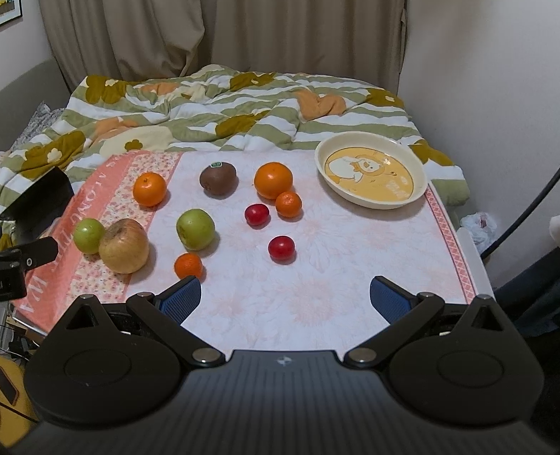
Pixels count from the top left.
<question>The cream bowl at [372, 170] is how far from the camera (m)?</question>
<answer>0.45 meters</answer>
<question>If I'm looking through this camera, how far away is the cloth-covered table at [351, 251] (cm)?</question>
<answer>35 centimeters</answer>
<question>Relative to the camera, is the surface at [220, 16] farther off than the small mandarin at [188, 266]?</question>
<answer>Yep</answer>
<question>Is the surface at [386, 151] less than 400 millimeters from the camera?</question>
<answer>Nope</answer>
